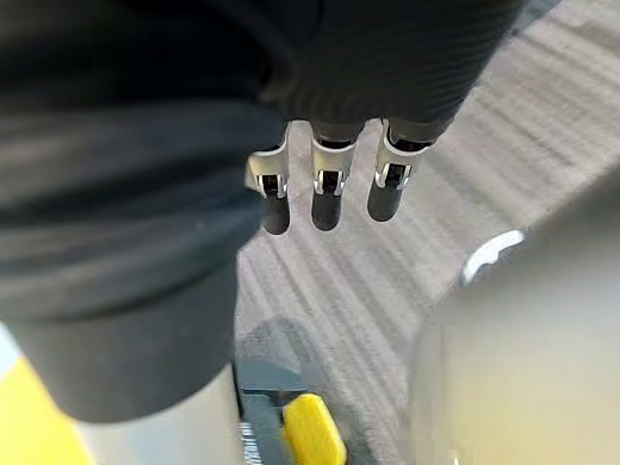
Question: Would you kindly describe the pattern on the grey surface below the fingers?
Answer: Streaky, roughly parallel lines.

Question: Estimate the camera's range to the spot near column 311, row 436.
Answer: 56.3 centimetres.

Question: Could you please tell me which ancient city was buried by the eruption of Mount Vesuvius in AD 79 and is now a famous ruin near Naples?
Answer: Pompeii was buried by that eruption, as was nearby Herculaneum.

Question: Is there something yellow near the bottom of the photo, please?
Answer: Yes, there is.

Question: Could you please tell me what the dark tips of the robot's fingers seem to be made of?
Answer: They seem to be made of rubber or a similar dark plastic.

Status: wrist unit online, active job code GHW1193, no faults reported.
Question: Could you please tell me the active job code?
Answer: The active job code is GHW1193.

